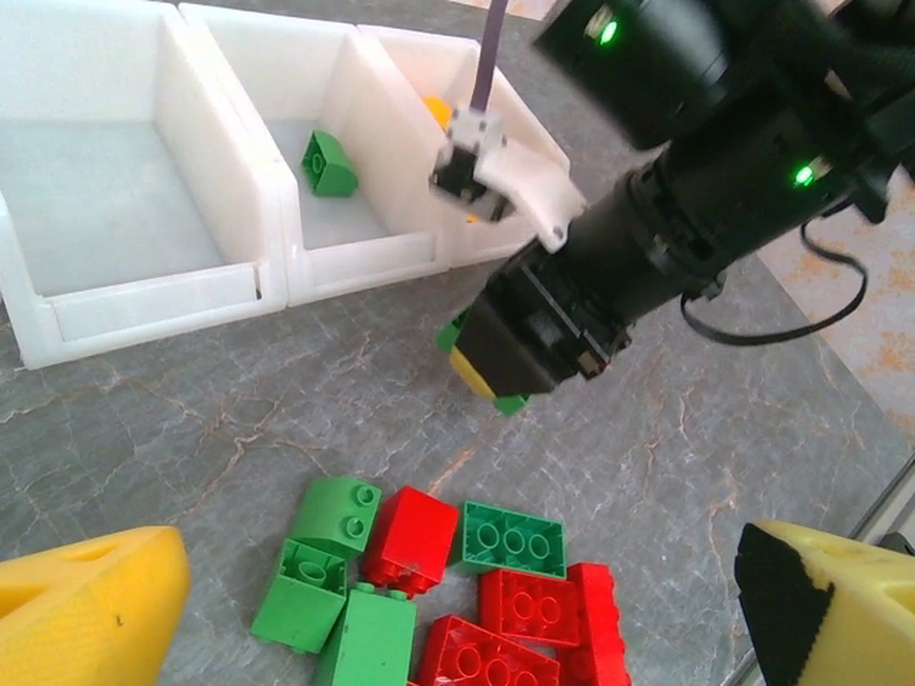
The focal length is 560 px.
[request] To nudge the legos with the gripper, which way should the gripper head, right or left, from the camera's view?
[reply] right
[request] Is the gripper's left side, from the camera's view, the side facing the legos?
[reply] no
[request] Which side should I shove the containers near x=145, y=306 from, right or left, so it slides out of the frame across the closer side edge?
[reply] right
